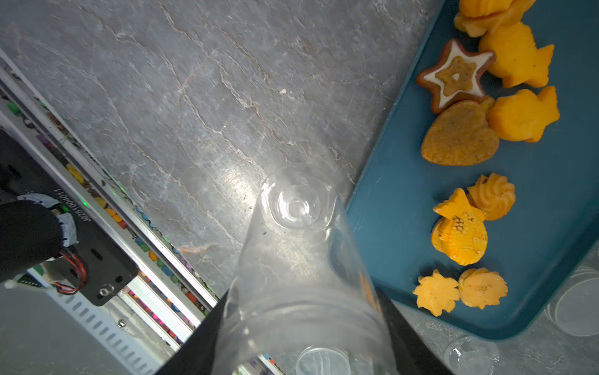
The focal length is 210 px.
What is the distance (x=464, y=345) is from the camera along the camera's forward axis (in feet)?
0.788

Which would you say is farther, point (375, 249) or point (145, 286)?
point (145, 286)

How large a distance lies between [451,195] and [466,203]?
0.012 metres

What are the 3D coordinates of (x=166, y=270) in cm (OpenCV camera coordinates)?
(-16.4, 10.0, 25.5)

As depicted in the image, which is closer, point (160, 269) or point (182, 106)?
point (182, 106)

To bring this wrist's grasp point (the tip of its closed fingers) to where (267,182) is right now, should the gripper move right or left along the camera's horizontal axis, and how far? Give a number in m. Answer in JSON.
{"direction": "left", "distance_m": 0.034}

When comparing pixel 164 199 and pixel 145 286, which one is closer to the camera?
pixel 164 199

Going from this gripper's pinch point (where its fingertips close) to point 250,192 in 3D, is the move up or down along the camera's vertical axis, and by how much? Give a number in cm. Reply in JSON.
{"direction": "up", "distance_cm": 4.1}

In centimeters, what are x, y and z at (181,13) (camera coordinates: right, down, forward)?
(-10.5, -13.7, 18.3)

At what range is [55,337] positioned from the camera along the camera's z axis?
0.273 m

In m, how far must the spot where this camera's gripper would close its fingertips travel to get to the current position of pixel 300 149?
0.134

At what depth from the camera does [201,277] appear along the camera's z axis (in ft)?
0.793

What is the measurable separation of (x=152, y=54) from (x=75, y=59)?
77 mm

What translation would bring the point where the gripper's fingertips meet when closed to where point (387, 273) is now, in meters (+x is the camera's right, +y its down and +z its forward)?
(0.090, 0.039, 0.127)

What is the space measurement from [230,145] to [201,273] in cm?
14.3

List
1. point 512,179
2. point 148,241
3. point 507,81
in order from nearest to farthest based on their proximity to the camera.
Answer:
point 507,81 → point 512,179 → point 148,241

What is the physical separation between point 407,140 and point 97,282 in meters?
0.367

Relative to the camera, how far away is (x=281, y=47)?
18.4 cm

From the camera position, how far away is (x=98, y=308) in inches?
10.16

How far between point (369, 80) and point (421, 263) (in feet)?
0.581

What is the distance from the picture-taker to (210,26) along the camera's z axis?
184 millimetres

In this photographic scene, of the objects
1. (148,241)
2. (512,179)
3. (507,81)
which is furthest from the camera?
(148,241)

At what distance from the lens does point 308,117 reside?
7.70 inches

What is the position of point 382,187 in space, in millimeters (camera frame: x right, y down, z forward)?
(78, 5, 202)

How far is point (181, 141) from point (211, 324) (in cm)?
18.2

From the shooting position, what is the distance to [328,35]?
180mm

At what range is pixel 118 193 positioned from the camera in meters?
0.227
